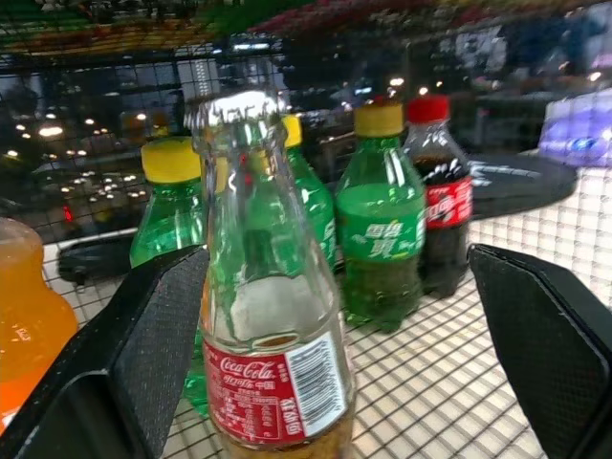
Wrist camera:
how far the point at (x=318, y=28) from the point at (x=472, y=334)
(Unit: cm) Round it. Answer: about 25 cm
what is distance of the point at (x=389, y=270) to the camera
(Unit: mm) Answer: about 266 mm
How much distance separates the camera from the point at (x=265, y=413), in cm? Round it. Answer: about 14 cm
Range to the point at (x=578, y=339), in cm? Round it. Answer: about 6 cm
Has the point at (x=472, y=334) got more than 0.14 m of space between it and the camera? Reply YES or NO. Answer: YES
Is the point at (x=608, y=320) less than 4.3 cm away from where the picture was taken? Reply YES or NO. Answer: NO
